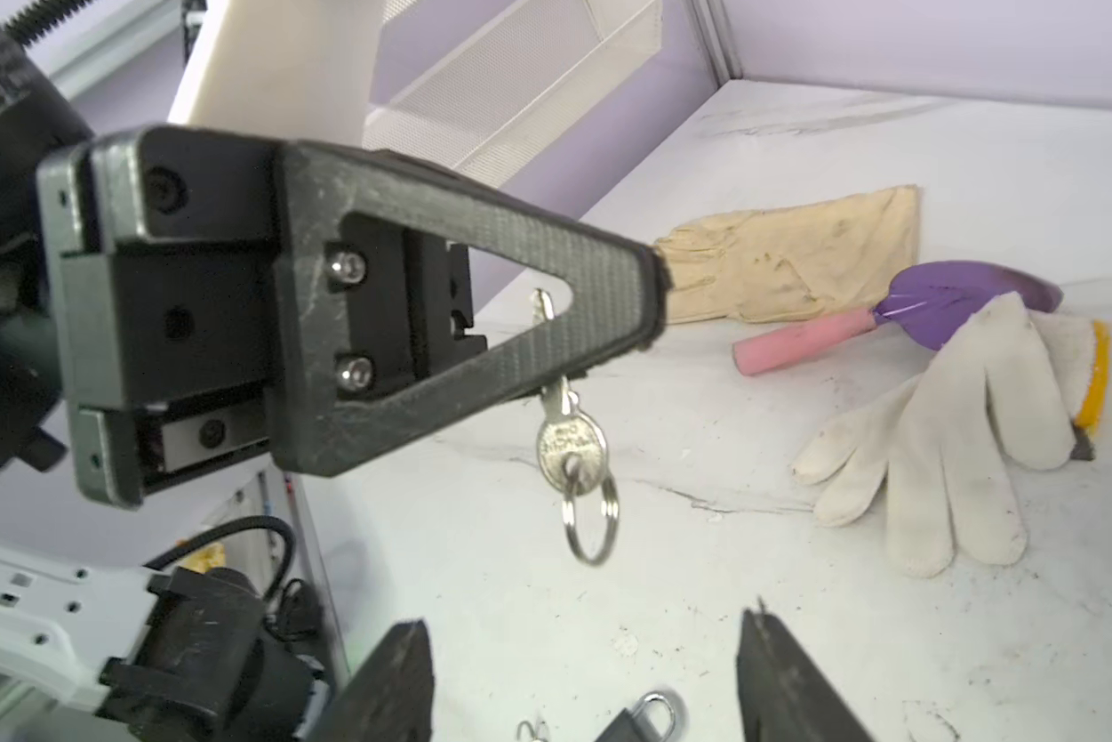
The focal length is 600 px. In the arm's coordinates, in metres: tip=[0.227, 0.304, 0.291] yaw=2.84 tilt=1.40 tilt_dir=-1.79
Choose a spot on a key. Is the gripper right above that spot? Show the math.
Key: at (570, 437)
Going straight down, the gripper lands: below the image
Error right in the image: about 0.002 m
Error up in the image: about 0.037 m
Image right, in the arm's axes = (cos(yaw), sin(yaw)) = (cos(2.84), sin(2.84)) = (-0.955, 0.297)
Image up, in the arm's axes = (-sin(yaw), cos(yaw)) = (-0.297, -0.955)
Move = error right * image right + error up * image up = 0.002 * (-0.955, 0.297) + 0.037 * (-0.297, -0.955) = (-0.013, -0.035) m
Target = tip + move = (0.227, 0.304) + (-0.013, -0.035) = (0.214, 0.269) m
Distance to move = sqrt((-0.013)^2 + (-0.035)^2) = 0.037 m
Lined up (within 0.02 m)? 0.037 >= 0.02, so no
